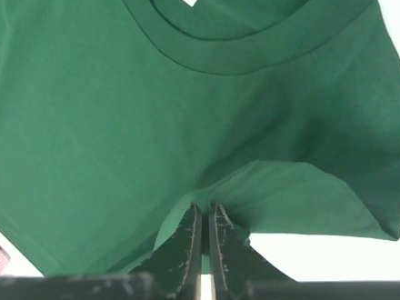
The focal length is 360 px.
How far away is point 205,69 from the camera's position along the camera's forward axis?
0.859 feet

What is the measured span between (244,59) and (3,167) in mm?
412

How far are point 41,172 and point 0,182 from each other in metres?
0.12

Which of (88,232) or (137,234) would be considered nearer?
(137,234)

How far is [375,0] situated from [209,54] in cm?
10.9

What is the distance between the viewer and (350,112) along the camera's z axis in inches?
8.80

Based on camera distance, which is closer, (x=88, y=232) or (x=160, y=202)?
(x=160, y=202)

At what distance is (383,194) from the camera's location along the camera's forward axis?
0.23 metres

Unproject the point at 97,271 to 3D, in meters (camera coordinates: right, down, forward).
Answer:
(-0.151, 0.180, 0.517)

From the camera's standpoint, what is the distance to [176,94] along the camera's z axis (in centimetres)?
28.6

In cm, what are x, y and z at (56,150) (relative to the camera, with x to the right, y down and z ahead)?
(-16.5, 0.1, 41.4)

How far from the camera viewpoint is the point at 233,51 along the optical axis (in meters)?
0.24

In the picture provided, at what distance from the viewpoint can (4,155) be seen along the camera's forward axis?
0.48m

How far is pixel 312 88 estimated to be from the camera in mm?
227

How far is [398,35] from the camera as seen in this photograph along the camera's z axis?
0.634ft

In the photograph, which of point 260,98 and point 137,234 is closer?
point 260,98

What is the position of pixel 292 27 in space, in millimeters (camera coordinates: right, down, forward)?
(54, -71, 209)

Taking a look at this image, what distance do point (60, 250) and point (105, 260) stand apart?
0.336 feet

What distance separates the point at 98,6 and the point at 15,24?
11.0 centimetres

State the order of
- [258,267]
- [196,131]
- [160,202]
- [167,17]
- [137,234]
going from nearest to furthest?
[258,267]
[167,17]
[196,131]
[160,202]
[137,234]

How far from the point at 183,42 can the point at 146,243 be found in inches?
9.78

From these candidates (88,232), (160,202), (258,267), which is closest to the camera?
(258,267)

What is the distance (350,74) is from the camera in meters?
0.21
